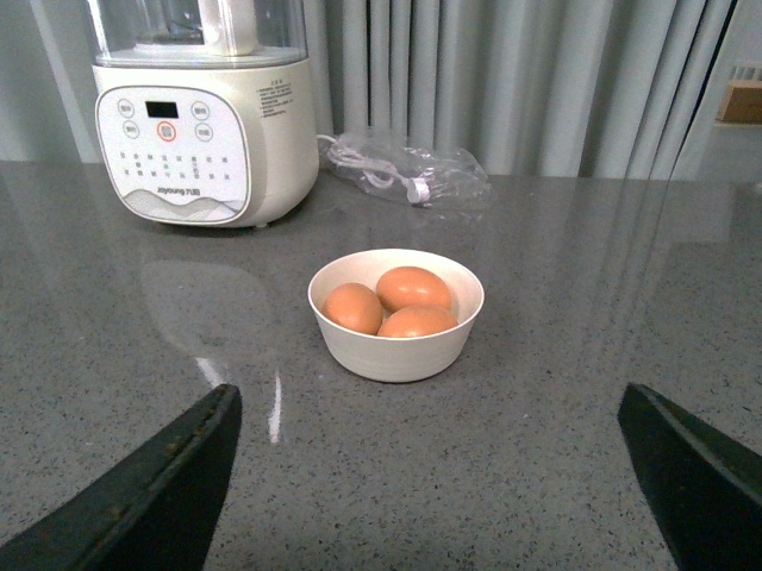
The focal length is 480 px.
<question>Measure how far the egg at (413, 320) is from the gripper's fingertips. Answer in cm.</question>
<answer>19.4</answer>
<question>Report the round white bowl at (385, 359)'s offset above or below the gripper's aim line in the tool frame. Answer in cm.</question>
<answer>down: 11.0</answer>
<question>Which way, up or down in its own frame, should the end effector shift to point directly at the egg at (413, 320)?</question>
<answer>down</answer>
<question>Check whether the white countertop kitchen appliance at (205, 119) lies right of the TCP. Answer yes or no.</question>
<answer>no</answer>
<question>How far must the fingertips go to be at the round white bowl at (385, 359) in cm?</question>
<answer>18.9</answer>
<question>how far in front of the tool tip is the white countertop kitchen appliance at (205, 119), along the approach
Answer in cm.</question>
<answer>37.3</answer>
